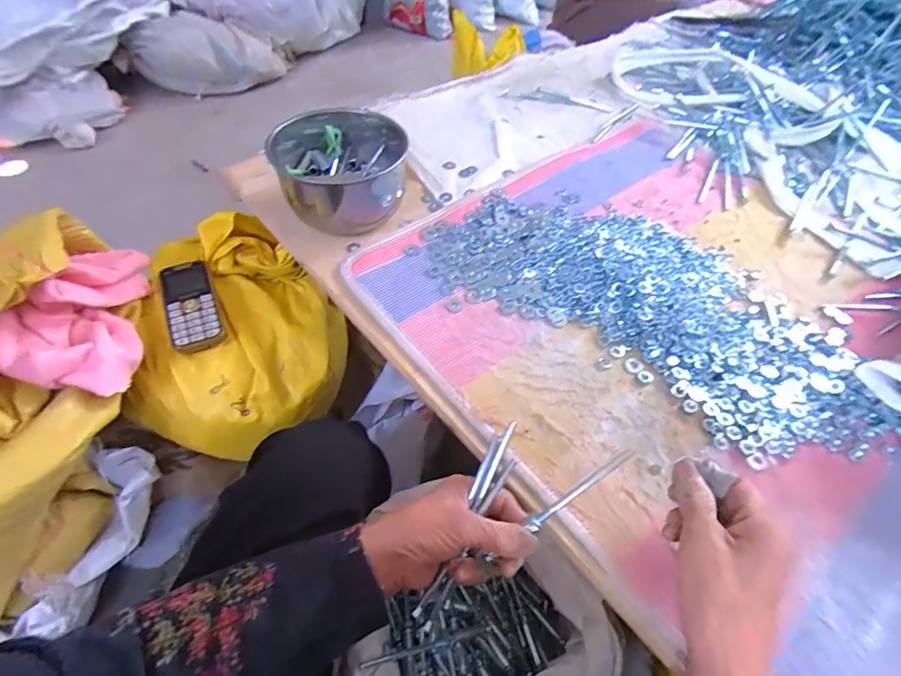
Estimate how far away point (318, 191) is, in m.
0.521
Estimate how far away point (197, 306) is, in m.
0.517
